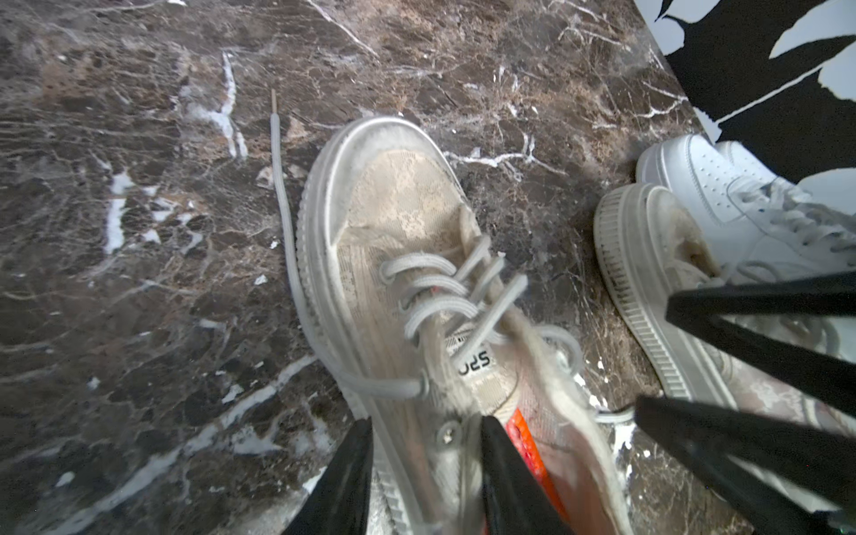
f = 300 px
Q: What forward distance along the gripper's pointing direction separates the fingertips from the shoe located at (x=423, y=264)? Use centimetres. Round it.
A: The shoe located at (x=423, y=264): 5 cm.
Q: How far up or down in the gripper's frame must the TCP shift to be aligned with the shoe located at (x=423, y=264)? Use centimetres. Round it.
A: The gripper should go 3 cm up.
